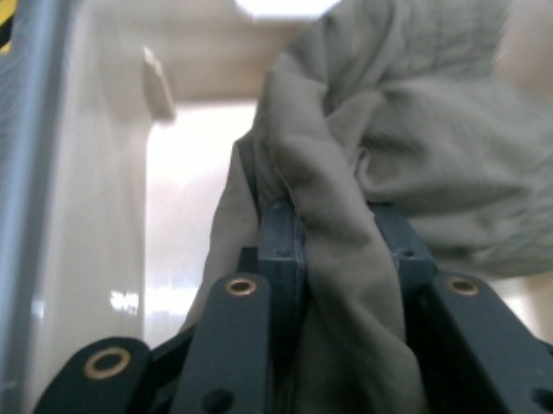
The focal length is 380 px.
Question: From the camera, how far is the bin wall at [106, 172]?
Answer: 133 mm

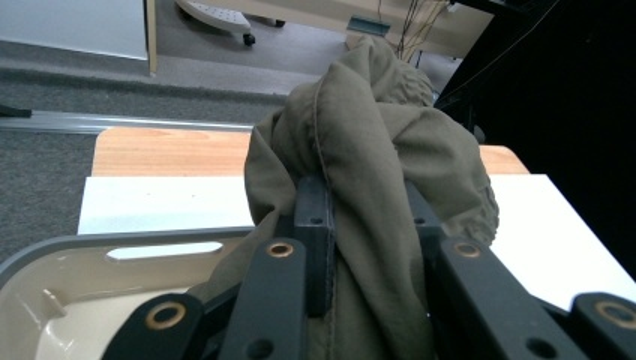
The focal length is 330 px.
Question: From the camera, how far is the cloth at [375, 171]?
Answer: 83 mm

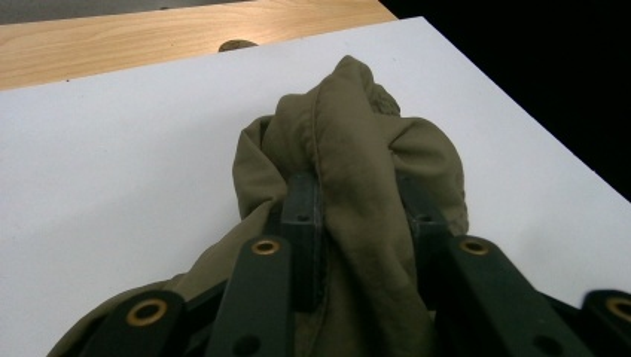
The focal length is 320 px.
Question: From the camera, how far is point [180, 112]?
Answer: 232 mm

